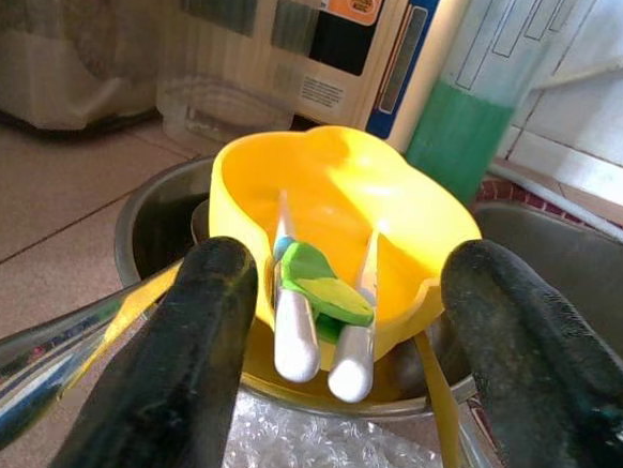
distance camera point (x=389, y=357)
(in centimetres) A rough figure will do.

The depth is 16 centimetres.

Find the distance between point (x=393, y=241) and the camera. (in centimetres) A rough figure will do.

21 centimetres.

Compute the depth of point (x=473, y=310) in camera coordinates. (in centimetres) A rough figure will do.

Its depth is about 9 centimetres.

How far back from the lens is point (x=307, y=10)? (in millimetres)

Its depth is about 284 millimetres.

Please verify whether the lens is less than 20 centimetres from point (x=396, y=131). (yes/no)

no

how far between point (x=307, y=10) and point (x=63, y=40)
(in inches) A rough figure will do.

Around 6 inches, point to point.

